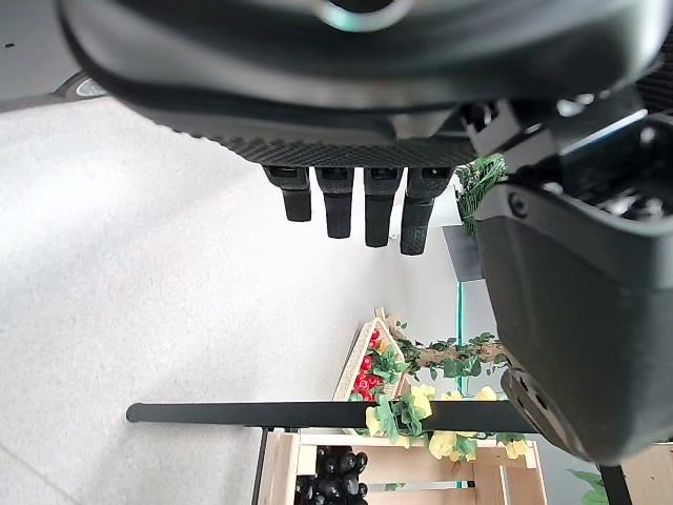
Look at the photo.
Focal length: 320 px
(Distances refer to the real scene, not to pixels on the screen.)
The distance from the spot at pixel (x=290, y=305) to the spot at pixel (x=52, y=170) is 59.6 centimetres.
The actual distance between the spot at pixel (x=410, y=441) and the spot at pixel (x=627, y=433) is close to 31.8 centimetres.
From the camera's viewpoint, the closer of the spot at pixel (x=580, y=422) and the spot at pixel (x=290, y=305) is the spot at pixel (x=580, y=422).
